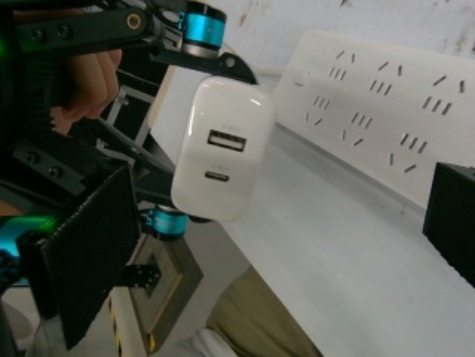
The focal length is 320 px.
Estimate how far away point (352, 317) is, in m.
0.23
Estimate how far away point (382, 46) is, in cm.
22.8
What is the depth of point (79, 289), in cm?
6.9
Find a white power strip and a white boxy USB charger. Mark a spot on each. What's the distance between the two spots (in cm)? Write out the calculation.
White power strip: pixel (403, 107), depth: about 20.7 cm
White boxy USB charger: pixel (232, 110), depth: about 10.4 cm
Offset in the image plane: about 10.7 cm
Depth offset = 20.7 - 10.4 = 10.3 cm
Straight-line distance = sqrt(offset in the image plane^2 + depth offset^2) = sqrt(10.7^2 + 10.3^2) = 14.9 cm
